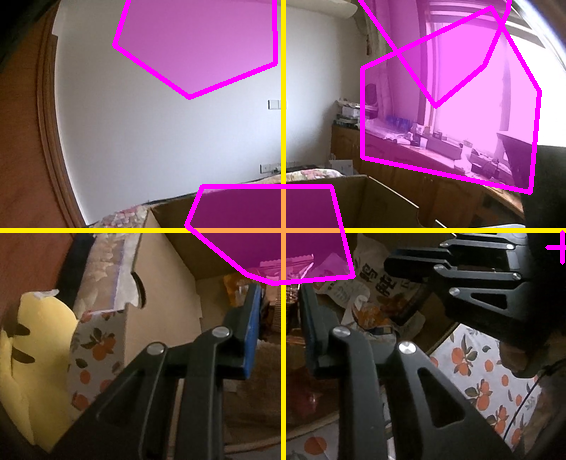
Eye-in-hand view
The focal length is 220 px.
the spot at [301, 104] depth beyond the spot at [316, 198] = 1.4 m.
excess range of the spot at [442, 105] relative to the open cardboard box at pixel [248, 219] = 1.0 m.
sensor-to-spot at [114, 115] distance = 1.1 m.
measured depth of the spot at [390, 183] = 1.5 m.
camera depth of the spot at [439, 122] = 1.3 m.
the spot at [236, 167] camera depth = 1.9 m.
